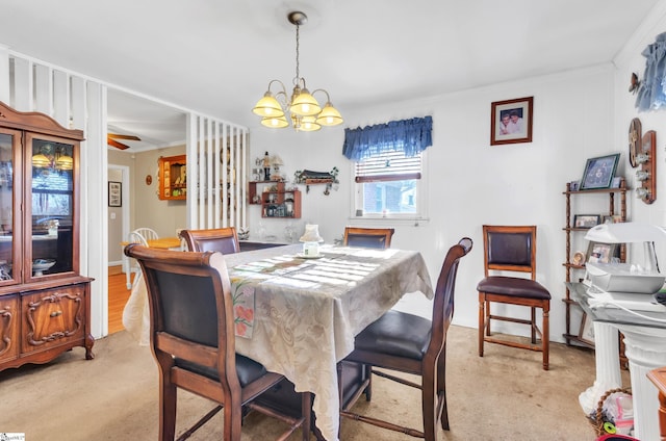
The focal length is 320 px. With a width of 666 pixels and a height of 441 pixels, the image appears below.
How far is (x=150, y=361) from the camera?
2498 millimetres

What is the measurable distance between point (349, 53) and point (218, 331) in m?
2.18

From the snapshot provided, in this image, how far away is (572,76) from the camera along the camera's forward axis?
2.76 metres

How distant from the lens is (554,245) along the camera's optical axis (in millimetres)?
2865

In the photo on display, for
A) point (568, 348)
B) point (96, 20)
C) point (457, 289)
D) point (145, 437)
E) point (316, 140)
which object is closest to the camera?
point (145, 437)

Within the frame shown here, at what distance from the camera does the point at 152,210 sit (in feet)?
19.3

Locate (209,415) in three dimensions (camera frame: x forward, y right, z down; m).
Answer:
(1.48, -0.57, 0.90)

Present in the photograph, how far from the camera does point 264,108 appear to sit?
75.6 inches

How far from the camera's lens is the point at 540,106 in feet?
9.48

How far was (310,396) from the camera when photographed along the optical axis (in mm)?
1562

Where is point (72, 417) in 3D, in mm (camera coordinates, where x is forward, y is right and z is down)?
(1809, -1459, 1104)

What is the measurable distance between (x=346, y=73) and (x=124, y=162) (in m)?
5.17

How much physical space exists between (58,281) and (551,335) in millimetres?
4052

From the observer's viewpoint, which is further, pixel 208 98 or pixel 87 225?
pixel 208 98

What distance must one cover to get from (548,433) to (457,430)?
465 mm

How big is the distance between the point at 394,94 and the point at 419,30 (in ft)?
3.72

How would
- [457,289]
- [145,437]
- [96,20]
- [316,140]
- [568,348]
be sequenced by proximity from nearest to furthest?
[145,437]
[96,20]
[568,348]
[457,289]
[316,140]

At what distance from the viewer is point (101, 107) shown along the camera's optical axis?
2967 mm

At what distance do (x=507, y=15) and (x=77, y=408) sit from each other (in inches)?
137

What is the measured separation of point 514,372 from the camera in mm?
2320

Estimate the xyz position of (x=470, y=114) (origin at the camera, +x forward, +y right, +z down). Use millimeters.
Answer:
(3174, 1354, -1037)

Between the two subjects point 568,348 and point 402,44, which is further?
point 568,348

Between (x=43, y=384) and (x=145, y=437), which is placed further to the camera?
(x=43, y=384)
